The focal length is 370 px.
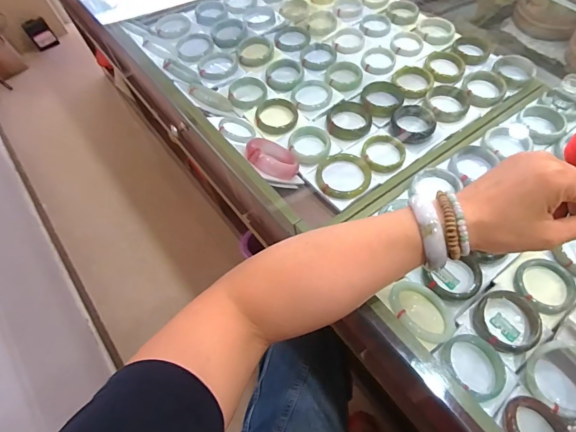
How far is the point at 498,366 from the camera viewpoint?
14.13 inches

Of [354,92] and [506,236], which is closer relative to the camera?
[506,236]

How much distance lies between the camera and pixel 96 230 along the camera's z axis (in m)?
1.520

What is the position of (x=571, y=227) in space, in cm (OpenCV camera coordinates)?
(21.9, 0.9, 27.0)

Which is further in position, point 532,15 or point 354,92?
point 532,15

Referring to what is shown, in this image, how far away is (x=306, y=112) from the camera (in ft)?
1.977

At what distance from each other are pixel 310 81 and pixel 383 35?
0.200 meters

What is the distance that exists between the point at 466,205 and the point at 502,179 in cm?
3.3

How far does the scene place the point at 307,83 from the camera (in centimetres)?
63.5

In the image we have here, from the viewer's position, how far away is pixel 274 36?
2.360 feet

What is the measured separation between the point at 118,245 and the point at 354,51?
1.223 meters

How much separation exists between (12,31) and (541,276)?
2570 mm

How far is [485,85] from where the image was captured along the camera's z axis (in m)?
0.599

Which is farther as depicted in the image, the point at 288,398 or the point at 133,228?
the point at 133,228

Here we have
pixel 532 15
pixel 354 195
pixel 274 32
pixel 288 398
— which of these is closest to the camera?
pixel 354 195

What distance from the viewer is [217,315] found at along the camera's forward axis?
30.5 cm

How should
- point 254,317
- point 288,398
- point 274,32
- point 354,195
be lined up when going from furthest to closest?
1. point 274,32
2. point 288,398
3. point 354,195
4. point 254,317

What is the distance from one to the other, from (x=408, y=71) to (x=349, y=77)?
100mm

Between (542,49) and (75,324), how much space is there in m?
2.006

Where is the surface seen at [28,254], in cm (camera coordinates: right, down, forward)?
(-74.8, 11.2, 115.9)

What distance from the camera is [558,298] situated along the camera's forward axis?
1.328 ft

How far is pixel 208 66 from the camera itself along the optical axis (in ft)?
2.235

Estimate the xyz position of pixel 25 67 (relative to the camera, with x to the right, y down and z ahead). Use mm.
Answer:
(-1327, -754, 2067)
